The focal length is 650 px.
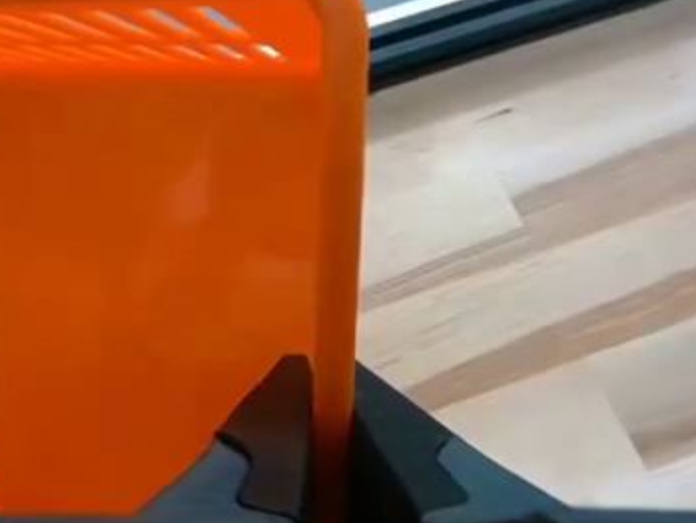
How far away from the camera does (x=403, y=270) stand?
0.273 m

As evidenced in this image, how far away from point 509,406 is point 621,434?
0.132ft

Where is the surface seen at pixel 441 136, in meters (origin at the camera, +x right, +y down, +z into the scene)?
(0.041, -0.056, 0.301)

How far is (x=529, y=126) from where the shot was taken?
0.306 meters

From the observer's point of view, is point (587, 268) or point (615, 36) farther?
point (615, 36)

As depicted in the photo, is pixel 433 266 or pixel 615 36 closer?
pixel 433 266

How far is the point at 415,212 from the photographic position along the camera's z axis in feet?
0.934

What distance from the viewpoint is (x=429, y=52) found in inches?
12.08

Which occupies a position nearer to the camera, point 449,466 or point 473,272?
point 449,466

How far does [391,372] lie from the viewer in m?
0.254

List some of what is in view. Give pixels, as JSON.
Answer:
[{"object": "orange basket", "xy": [20, 230]}]

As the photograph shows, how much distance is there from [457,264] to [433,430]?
0.660ft

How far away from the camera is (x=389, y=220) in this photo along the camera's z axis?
11.11 inches

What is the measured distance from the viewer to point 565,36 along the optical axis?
33.0cm

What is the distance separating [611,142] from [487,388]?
12.9 cm

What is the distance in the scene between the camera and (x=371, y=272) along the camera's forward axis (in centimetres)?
27.2

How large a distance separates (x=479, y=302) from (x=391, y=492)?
0.208 m

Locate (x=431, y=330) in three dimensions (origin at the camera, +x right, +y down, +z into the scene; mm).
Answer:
(32, 27, 263)
